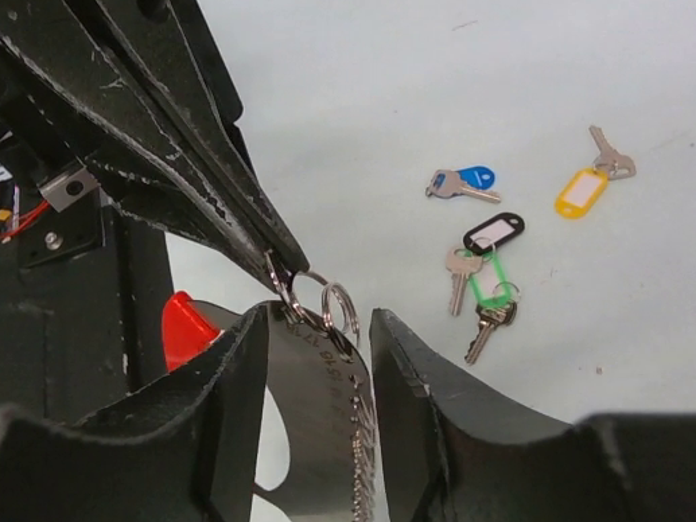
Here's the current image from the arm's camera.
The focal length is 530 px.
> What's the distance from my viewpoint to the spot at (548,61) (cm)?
45.6 cm
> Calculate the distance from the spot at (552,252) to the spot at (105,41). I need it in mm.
311 mm
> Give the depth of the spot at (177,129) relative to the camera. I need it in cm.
13.9 cm
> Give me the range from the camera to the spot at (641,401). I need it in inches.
12.2 in
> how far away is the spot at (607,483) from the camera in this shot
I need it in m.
0.034 m
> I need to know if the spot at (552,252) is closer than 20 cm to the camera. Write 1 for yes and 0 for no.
0
